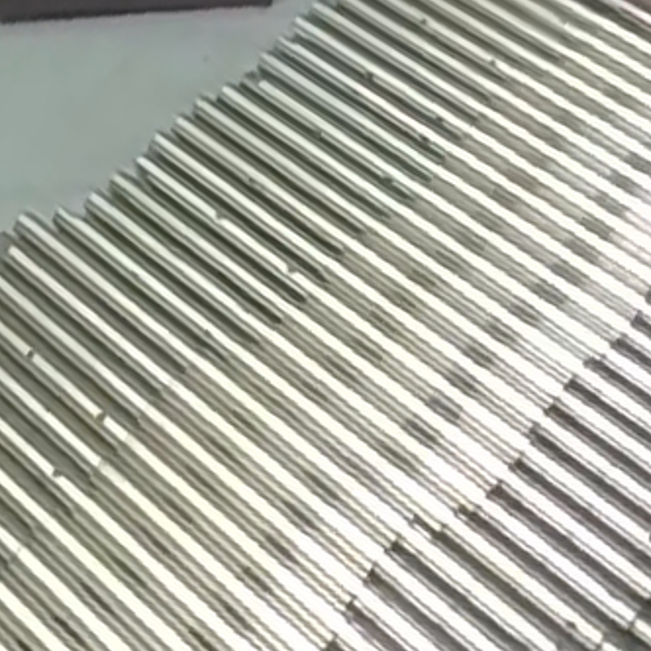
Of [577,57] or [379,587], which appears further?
[577,57]

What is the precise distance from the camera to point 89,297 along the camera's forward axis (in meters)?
0.356

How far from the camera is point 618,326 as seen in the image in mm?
360

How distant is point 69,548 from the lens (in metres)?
0.315

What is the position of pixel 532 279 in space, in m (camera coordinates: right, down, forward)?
(0.059, -0.013, 0.366)

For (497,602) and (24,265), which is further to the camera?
(24,265)

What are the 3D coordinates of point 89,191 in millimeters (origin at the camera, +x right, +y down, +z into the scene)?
(-72, -41, 376)

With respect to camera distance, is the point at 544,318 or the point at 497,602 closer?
the point at 497,602

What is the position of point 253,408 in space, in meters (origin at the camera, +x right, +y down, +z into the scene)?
(-0.019, 0.022, 0.338)

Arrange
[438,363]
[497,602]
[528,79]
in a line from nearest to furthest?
[497,602], [438,363], [528,79]

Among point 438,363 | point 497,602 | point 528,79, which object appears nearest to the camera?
point 497,602

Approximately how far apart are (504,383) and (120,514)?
0.358ft

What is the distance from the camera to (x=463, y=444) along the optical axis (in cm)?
33.7

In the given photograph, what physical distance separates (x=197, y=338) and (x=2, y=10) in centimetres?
14.3

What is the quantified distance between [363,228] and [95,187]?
82mm

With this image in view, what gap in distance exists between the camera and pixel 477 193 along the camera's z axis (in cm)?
38.3

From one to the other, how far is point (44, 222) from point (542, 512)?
164mm

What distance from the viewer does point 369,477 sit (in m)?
0.330

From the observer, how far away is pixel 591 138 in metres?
0.396

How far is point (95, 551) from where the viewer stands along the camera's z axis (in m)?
0.315

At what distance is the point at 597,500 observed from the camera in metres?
0.333

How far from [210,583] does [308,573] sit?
24mm

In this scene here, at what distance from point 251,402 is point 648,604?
0.363 feet
